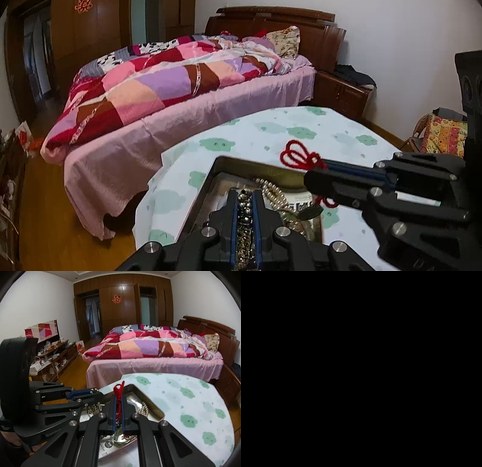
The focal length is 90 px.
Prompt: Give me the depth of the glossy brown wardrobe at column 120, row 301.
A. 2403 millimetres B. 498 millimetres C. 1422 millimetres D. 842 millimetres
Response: A

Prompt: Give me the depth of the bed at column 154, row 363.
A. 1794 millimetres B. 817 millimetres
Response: B

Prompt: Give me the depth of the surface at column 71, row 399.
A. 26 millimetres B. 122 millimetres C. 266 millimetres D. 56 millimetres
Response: B

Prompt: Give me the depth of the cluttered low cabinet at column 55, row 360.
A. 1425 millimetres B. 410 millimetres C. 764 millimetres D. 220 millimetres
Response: A

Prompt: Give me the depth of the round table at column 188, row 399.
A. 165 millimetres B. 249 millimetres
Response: B

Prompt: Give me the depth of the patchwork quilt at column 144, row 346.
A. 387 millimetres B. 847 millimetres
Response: B

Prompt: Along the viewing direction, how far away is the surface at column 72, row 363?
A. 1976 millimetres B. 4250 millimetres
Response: A

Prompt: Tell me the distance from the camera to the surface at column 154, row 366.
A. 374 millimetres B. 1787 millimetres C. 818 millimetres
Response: C

